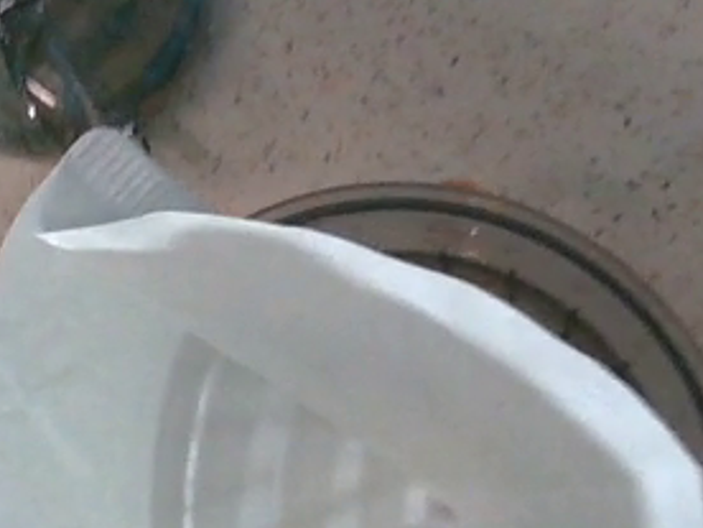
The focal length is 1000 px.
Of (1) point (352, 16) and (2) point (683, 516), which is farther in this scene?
(1) point (352, 16)

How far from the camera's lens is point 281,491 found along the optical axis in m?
0.168

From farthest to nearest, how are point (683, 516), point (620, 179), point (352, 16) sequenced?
point (352, 16) → point (620, 179) → point (683, 516)

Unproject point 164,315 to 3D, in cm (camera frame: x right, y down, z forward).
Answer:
(-2.7, 0.7, 14.5)

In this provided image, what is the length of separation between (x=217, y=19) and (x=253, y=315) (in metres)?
0.233

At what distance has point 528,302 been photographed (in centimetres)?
15.8

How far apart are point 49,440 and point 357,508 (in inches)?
2.48

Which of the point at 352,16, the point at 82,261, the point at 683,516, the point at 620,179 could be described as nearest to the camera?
the point at 683,516

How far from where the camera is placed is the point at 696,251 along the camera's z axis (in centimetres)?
31.1

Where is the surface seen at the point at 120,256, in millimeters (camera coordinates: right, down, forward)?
(-30, -1, 131)

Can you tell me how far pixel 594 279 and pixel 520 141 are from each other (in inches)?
7.19

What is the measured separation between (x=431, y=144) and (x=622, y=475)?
0.754 ft

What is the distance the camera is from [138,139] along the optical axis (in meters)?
0.318

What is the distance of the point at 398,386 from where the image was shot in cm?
14.2

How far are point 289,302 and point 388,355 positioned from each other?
15mm

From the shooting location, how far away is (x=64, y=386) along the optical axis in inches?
5.47

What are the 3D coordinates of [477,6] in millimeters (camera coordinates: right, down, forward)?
(42, -86, 339)

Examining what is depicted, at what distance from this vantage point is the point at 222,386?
15.9cm

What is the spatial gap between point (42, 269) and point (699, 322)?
0.229 m

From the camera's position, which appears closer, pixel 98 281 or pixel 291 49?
pixel 98 281

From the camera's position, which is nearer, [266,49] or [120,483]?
[120,483]

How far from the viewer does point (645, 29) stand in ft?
1.080

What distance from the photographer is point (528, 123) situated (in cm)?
32.8
